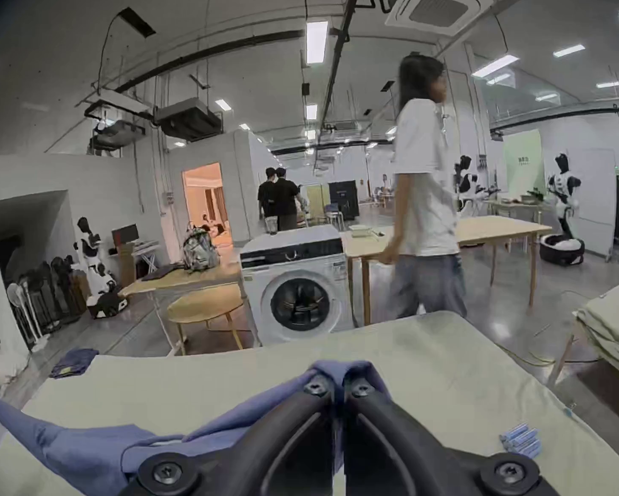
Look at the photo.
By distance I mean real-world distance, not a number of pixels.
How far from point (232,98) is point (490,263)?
8911 mm.
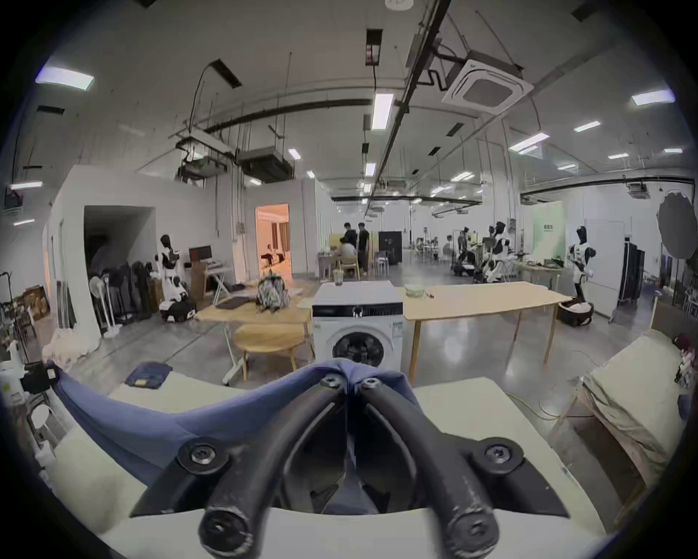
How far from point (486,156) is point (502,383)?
6421 mm.
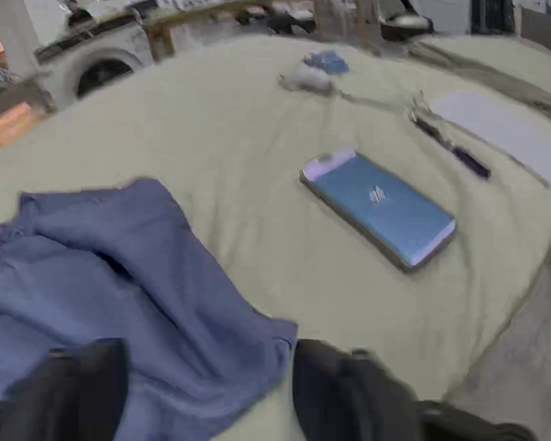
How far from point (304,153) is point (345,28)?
4227 mm.
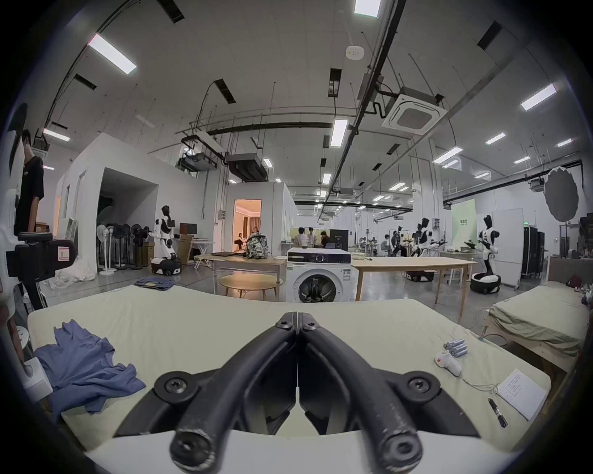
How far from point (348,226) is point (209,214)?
6137 mm.
